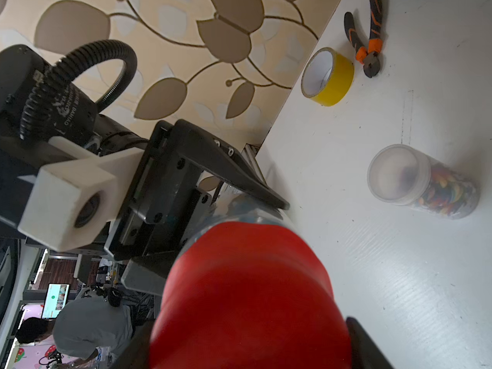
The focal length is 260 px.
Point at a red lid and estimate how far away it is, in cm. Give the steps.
Position in the image: (249, 323)
Edges: (155, 322), (344, 322)
Size in the image = 344 - 155 = 189 px
Actual size ≈ 5.7 cm
Depth = focal length · actual size / size in the image = 260 · 5.7 / 189 = 7.8 cm
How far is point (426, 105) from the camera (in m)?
0.35
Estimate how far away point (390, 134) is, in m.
0.39
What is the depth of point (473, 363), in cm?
26.7
